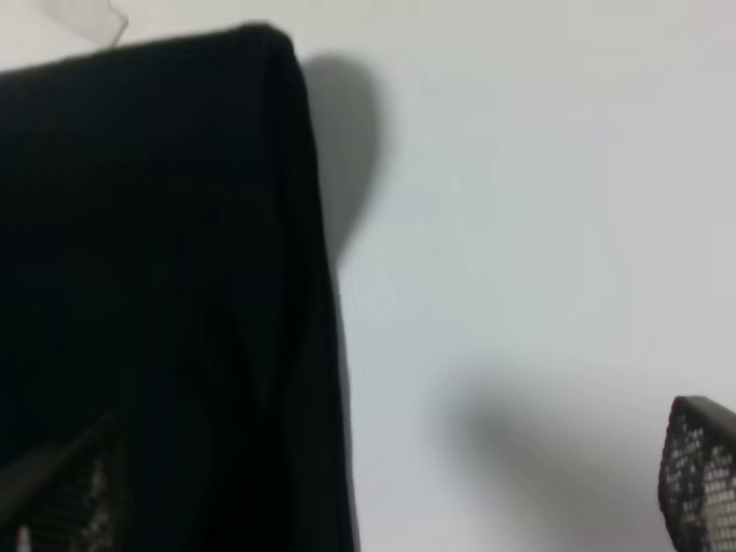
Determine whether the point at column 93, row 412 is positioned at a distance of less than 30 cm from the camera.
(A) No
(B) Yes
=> (B)
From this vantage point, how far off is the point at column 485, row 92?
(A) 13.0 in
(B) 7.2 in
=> (B)
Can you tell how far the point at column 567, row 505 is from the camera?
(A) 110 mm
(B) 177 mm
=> (B)
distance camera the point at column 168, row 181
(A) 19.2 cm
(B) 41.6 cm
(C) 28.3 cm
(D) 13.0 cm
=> (A)
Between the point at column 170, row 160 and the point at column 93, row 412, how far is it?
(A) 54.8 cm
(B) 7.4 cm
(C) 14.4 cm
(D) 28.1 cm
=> (B)
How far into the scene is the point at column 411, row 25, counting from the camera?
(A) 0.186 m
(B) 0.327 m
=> (A)
